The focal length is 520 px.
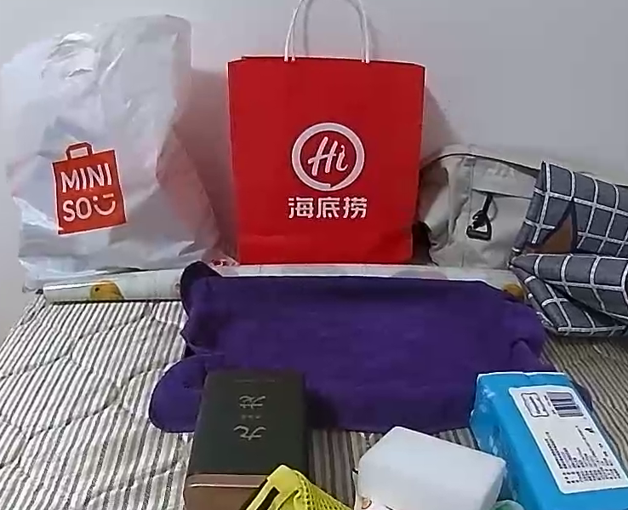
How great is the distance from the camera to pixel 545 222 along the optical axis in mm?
624

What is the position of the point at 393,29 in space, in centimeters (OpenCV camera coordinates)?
(10.8, -32.0, 68.0)

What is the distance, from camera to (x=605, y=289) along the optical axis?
49.3 centimetres

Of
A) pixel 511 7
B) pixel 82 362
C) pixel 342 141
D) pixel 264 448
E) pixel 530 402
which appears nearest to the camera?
pixel 264 448

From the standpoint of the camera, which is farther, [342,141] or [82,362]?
[342,141]

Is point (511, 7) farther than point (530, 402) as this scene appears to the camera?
Yes

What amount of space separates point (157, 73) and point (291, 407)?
407mm

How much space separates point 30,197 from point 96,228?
0.105 meters

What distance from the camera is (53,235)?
0.579 metres

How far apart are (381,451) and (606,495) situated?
0.535ft

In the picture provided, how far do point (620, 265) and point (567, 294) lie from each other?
10.0 centimetres

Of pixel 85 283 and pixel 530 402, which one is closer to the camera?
pixel 530 402

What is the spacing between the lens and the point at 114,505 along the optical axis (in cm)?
33.9

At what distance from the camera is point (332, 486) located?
0.368 m

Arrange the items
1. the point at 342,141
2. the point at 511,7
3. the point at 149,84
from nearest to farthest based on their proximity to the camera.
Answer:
the point at 149,84 < the point at 342,141 < the point at 511,7

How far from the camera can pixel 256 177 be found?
0.634m

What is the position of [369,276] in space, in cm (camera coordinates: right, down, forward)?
(6.4, 2.4, 60.7)

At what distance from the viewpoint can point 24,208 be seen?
22.83 inches

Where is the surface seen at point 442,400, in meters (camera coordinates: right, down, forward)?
(0.109, 0.119, 0.417)

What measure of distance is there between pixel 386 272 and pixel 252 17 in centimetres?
38.7

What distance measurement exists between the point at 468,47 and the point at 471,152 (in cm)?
17.8

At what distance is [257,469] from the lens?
0.989ft

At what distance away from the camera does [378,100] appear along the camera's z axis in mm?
602
